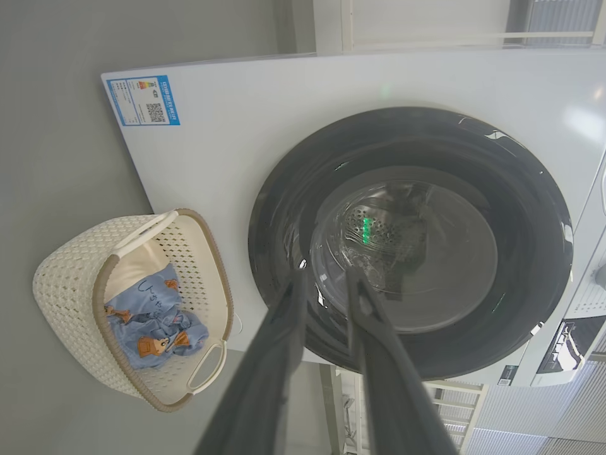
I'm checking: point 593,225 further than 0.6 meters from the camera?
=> No.
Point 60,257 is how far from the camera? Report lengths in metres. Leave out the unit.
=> 0.429
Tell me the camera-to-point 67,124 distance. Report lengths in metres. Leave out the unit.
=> 0.447
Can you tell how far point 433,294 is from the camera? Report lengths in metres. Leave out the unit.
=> 0.532
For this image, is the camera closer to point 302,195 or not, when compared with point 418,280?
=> Yes.
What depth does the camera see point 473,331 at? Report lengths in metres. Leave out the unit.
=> 0.493
